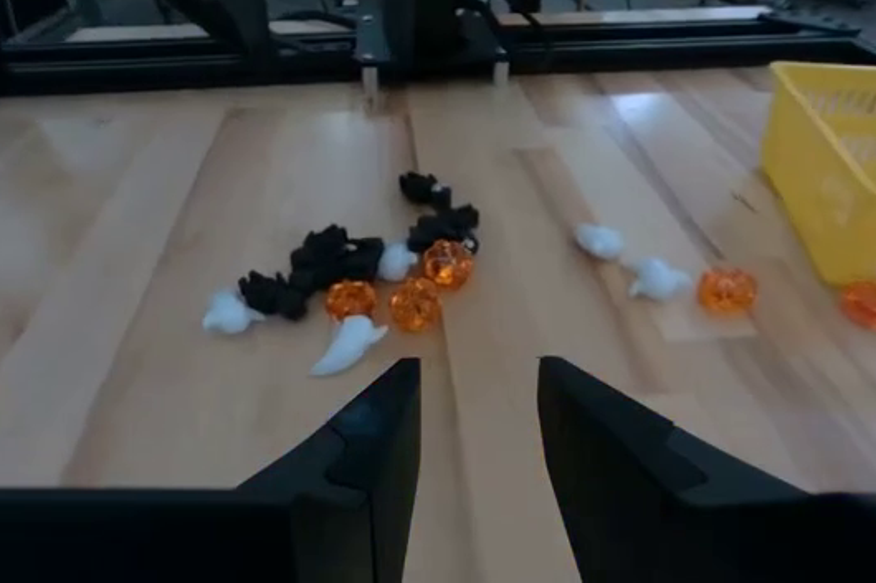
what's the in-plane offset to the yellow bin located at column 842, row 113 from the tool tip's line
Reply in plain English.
Pointing the fingers straight at the yellow bin located at column 842, row 113 calls for a shift of 0.236 m to the right and 0.042 m up.
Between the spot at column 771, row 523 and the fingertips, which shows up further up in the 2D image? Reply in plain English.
In the 2D image, the fingertips appear further up.
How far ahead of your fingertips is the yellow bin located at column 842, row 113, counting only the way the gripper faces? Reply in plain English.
The fingertips would come level with the yellow bin located at column 842, row 113 after a forward move of 0.239 m.
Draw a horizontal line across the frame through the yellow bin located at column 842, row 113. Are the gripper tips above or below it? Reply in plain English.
The gripper tips appear below the yellow bin located at column 842, row 113 in the frame.
